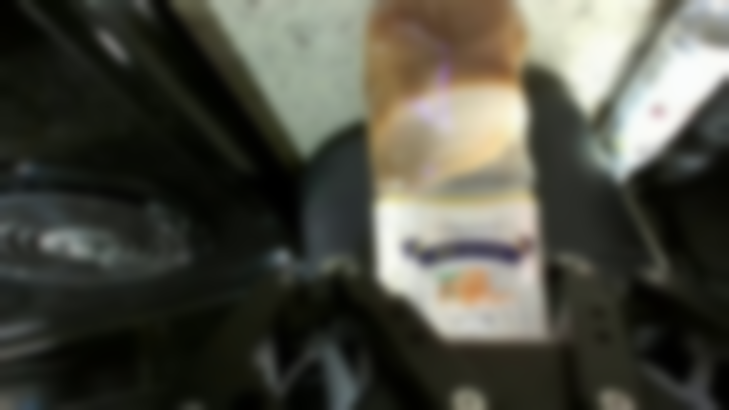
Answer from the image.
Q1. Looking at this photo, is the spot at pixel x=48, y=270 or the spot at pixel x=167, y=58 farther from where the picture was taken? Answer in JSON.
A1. {"estimate": "spot at pixel x=48, y=270"}

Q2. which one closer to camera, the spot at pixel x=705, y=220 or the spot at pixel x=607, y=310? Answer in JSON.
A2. {"estimate": "spot at pixel x=607, y=310"}

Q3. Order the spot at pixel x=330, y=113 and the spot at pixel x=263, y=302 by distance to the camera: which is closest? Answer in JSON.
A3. {"estimate": "spot at pixel x=263, y=302"}

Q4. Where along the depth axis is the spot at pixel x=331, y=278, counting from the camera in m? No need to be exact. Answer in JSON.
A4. {"estimate_m": 0.13}

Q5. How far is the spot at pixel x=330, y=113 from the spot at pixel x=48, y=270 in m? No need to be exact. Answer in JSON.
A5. {"estimate_m": 0.26}

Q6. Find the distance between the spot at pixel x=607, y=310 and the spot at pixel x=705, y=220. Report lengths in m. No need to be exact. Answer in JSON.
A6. {"estimate_m": 0.46}

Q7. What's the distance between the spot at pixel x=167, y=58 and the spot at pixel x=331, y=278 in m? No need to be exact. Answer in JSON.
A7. {"estimate_m": 0.17}

